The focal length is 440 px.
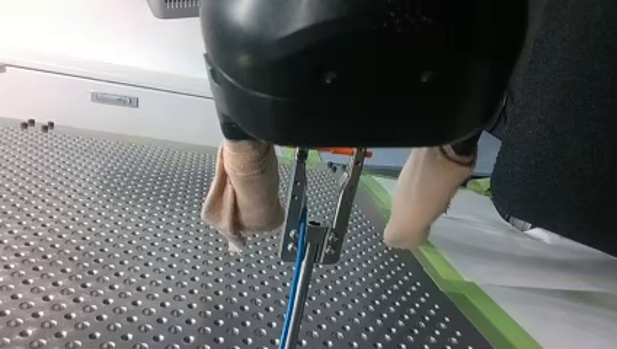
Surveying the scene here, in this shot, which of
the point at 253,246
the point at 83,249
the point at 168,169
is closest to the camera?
the point at 83,249

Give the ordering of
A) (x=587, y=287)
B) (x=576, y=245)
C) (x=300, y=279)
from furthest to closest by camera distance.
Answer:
1. (x=576, y=245)
2. (x=587, y=287)
3. (x=300, y=279)

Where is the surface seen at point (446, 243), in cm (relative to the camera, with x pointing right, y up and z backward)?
(17.8, -7.5, -59.6)

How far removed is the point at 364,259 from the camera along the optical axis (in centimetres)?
48.7

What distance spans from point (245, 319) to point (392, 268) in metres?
0.198

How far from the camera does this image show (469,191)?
3.064ft

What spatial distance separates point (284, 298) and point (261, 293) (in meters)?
0.021

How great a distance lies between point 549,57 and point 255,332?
75.3cm

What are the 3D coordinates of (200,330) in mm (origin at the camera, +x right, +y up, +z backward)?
(-82, -103, -320)

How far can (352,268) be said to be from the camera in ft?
1.520

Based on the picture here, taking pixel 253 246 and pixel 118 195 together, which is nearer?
pixel 253 246

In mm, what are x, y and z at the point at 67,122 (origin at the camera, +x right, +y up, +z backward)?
(-636, 169, -1149)

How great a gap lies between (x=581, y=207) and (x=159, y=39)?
3.707 feet

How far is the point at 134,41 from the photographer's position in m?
1.256

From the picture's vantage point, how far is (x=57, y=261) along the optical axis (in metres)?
0.369

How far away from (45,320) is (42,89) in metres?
1.021

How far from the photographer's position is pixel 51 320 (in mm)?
298

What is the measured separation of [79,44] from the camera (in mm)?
1229

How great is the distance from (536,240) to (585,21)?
382 mm

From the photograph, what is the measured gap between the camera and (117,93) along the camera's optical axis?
116.3cm

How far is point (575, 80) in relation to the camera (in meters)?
0.765

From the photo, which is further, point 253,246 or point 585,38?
point 585,38

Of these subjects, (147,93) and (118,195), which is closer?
(118,195)
